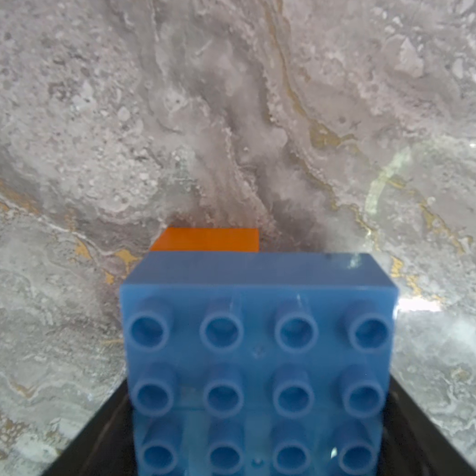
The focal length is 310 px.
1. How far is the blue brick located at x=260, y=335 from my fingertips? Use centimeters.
It's 3.3 centimeters.
